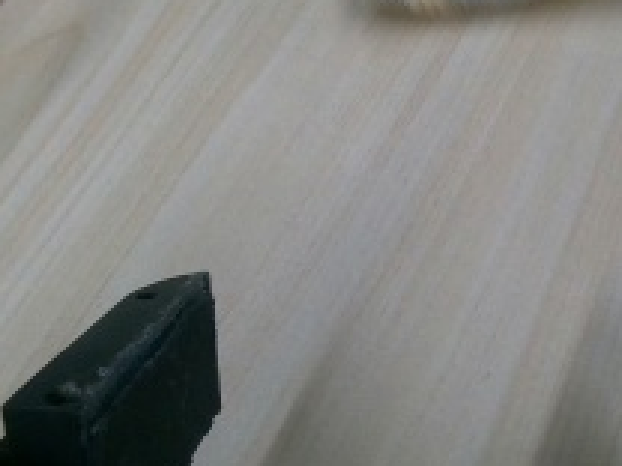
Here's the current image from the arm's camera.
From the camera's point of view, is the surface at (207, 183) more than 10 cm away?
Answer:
yes
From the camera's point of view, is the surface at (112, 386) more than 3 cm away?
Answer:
yes
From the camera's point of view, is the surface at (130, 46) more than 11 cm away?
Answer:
yes
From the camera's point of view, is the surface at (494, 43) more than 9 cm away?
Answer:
yes
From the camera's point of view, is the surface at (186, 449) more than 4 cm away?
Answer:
yes
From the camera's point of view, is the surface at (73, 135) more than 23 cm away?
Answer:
no
